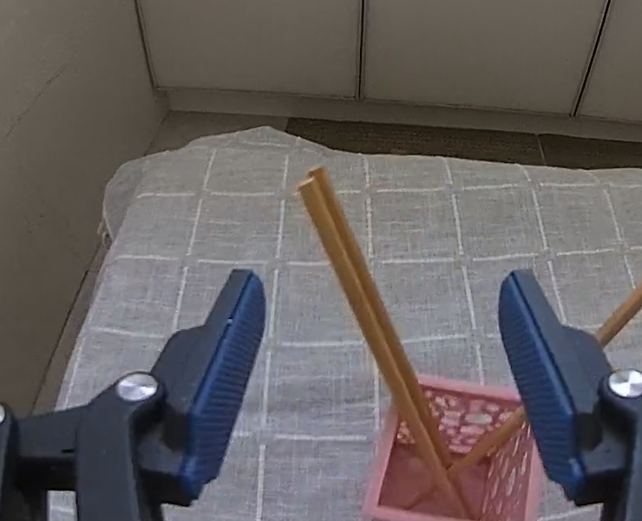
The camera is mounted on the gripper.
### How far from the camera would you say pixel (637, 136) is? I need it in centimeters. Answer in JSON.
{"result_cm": 89.8}

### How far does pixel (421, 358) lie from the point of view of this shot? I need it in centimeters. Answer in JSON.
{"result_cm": 36.1}

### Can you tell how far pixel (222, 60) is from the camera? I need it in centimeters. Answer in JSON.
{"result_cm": 85.5}

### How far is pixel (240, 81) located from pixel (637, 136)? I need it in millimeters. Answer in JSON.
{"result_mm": 761}

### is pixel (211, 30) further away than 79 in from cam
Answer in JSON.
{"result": false}

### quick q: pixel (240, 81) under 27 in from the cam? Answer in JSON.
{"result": false}

